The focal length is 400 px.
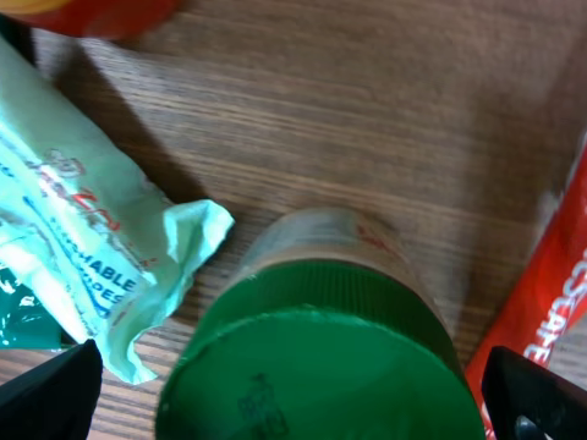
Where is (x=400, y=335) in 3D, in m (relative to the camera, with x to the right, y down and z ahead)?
(0.018, 0.019, 0.065)

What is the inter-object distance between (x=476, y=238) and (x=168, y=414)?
0.394 ft

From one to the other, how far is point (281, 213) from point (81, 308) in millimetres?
77

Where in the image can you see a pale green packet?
(40, 208)

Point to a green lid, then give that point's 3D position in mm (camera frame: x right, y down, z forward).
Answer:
[321, 368], at (5, 25, 68)

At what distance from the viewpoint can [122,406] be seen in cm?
18.6

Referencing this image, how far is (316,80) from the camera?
0.457ft

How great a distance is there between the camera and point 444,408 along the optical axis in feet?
0.222

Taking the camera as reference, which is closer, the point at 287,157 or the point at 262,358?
the point at 262,358

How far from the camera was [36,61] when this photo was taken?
5.88 inches

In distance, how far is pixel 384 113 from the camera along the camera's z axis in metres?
0.139

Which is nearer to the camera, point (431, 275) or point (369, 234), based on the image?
point (369, 234)

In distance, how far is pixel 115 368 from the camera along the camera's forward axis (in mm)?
141

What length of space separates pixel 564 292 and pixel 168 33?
155 mm

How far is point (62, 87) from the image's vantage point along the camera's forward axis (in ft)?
0.494

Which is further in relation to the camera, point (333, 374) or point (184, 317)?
point (184, 317)

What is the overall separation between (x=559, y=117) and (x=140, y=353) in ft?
0.621

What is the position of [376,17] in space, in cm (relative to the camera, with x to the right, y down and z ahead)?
(2.8, -6.8, 13.2)

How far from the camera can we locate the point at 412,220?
5.81 inches
